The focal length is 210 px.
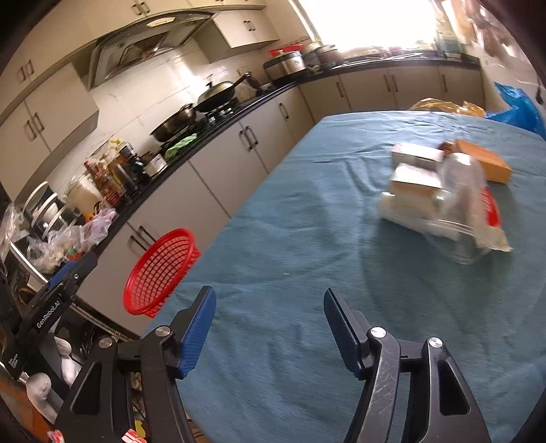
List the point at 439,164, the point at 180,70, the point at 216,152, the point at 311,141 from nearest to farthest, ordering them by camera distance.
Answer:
the point at 439,164, the point at 311,141, the point at 216,152, the point at 180,70

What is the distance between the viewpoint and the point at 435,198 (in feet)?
0.45

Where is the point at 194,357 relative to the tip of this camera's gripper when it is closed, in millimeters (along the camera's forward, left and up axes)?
(-55, 33, -16)

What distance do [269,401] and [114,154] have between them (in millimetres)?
1290

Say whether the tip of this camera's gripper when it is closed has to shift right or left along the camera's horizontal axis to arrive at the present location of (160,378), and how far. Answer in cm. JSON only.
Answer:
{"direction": "left", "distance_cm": 3.6}

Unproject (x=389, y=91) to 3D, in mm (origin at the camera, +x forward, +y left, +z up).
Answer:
(992, -817, 977)

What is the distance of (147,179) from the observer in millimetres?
807

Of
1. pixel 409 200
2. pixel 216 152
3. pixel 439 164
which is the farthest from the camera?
pixel 216 152

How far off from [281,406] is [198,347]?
11.3 centimetres

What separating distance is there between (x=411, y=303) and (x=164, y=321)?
11.91 inches

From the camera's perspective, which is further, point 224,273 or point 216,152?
point 216,152

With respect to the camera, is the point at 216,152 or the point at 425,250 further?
the point at 216,152

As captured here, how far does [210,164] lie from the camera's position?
0.96m

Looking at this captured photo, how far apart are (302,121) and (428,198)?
1554mm

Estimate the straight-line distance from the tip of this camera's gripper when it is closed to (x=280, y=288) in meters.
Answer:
0.09

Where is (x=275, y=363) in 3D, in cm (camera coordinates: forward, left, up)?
(16.3, -0.5, -11.6)

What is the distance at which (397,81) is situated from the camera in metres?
0.90

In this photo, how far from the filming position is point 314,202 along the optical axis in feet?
0.96

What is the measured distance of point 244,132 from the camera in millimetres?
1072

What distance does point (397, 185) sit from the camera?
0.529 feet

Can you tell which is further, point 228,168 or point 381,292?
point 228,168

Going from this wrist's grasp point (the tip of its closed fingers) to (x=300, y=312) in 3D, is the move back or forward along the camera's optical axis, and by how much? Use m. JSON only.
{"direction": "forward", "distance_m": 0.061}

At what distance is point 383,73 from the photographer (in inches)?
36.12

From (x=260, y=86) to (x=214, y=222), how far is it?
1370 millimetres

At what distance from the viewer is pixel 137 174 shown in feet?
2.75

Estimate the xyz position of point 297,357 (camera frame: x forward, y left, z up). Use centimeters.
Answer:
(16.0, -2.4, -10.8)

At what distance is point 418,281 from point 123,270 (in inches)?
36.81
